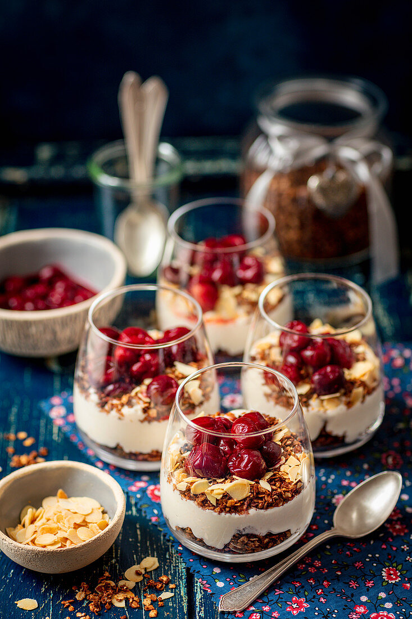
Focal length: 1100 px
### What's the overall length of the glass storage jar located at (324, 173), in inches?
About 6.1 inches.

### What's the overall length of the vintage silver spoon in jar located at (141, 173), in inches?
About 6.0 inches.

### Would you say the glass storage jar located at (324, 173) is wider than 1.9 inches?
Yes.

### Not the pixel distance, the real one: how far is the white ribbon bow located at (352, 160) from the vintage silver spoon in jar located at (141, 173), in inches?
About 6.2 inches.

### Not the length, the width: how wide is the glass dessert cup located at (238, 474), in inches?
About 3.3 inches.

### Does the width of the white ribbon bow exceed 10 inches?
No.

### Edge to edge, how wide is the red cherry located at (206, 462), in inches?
About 0.9 inches.

